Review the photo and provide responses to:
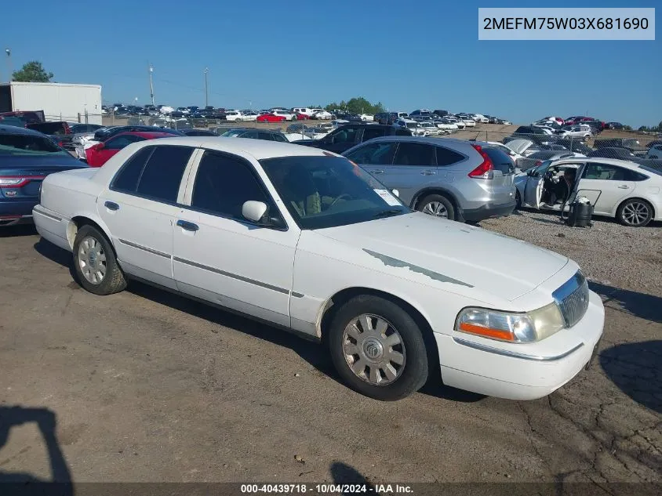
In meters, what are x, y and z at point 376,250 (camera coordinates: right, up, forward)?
(0.31, -0.02, 3.95)

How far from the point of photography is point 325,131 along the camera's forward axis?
3525 centimetres

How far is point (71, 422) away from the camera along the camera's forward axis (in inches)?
139

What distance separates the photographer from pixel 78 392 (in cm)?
390

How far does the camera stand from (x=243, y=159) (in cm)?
471

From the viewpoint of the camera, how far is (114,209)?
5358mm

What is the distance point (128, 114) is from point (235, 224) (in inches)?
2310

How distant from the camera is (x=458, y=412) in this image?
387cm

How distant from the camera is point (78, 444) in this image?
131 inches

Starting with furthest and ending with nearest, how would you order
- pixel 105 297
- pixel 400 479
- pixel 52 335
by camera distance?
pixel 105 297 > pixel 52 335 > pixel 400 479

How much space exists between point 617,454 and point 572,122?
59.7 meters

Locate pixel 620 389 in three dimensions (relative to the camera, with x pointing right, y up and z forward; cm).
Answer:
(210, -103, 427)

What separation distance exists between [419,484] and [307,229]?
188 cm

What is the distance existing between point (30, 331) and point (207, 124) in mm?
35340

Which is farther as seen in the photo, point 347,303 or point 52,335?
point 52,335

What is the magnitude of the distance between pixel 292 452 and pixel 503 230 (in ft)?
27.5

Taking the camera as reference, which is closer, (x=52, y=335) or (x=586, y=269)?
(x=52, y=335)

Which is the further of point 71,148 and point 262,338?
point 71,148

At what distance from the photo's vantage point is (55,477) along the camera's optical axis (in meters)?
3.04

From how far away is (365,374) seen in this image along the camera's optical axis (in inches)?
156

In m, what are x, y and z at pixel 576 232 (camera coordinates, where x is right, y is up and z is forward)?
(4.54, 0.29, 10.86)

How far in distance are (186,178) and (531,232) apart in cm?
754

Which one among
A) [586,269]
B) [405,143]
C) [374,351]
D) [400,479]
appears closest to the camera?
[400,479]
